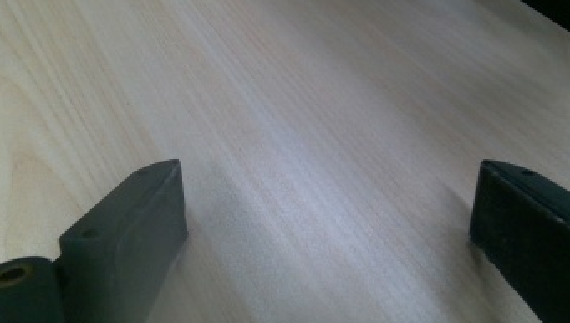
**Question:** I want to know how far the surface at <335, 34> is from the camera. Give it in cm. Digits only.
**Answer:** 13.8

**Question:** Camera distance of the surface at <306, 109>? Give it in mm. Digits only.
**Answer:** 122

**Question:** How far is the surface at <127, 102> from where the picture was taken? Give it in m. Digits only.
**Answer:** 0.127

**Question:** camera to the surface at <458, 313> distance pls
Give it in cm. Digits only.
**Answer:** 9.0

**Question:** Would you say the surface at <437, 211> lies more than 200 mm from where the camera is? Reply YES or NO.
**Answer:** NO

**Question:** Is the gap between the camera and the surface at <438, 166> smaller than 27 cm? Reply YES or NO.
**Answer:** YES

